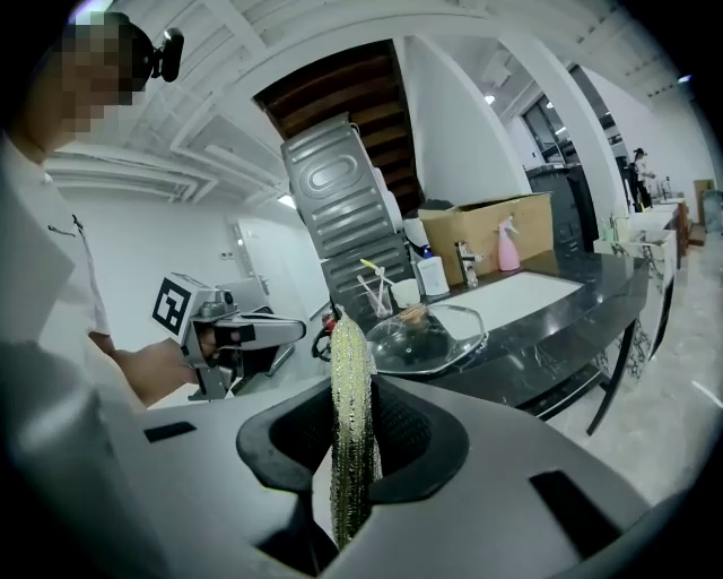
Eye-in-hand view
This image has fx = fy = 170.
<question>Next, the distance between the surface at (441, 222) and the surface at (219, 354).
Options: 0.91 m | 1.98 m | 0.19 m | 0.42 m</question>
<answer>0.91 m</answer>
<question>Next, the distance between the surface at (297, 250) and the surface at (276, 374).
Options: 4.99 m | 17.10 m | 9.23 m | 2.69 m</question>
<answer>2.69 m</answer>
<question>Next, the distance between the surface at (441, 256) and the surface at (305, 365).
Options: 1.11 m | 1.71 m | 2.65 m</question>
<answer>1.71 m</answer>
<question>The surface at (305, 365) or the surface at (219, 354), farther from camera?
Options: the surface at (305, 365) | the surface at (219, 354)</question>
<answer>the surface at (305, 365)</answer>
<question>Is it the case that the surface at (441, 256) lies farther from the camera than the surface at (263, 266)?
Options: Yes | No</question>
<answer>No</answer>
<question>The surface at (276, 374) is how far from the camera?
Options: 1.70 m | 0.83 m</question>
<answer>1.70 m</answer>
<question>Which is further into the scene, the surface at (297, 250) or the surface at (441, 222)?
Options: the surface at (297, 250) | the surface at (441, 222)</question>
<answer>the surface at (297, 250)</answer>
